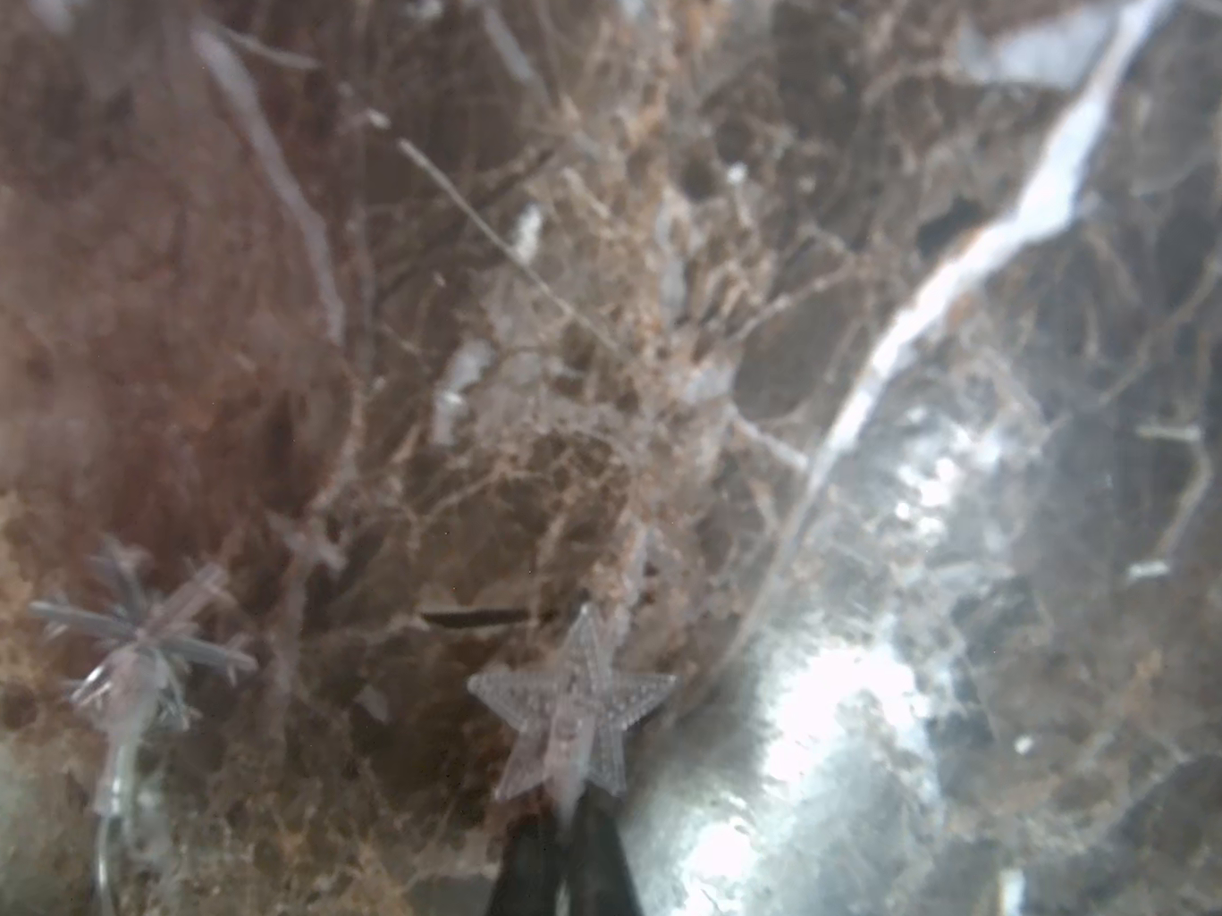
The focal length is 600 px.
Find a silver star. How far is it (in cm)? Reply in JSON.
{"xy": [572, 707], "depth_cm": 9.2}
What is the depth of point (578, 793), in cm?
9.2
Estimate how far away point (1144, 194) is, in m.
0.07
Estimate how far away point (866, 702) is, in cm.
9.0
